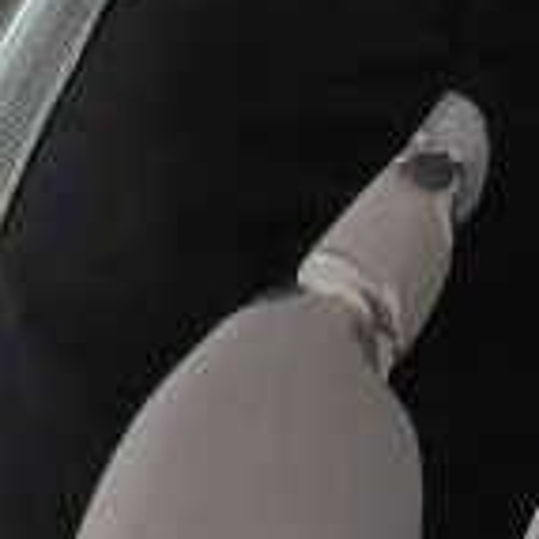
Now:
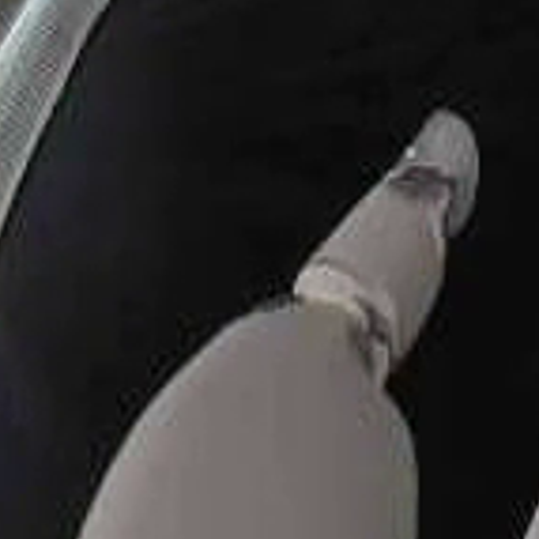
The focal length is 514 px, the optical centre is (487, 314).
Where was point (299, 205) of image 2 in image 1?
[310, 192]
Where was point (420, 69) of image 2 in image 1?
[437, 61]
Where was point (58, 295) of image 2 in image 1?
[65, 267]
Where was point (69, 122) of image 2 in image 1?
[83, 93]
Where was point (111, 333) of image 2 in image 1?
[117, 309]
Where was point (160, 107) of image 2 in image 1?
[174, 83]
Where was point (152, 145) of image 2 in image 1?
[165, 121]
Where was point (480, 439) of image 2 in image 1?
[484, 441]
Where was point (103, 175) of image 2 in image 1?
[115, 149]
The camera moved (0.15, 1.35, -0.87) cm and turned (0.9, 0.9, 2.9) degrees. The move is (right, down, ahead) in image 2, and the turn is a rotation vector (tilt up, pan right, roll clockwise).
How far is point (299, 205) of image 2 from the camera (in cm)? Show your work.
In image 1: (310, 192)
Lens distortion: too large to triangulate
Depth ≈ 87.0 cm
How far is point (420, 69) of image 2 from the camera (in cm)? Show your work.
In image 1: (437, 61)
Lens distortion: too large to triangulate
Depth ≈ 90.8 cm
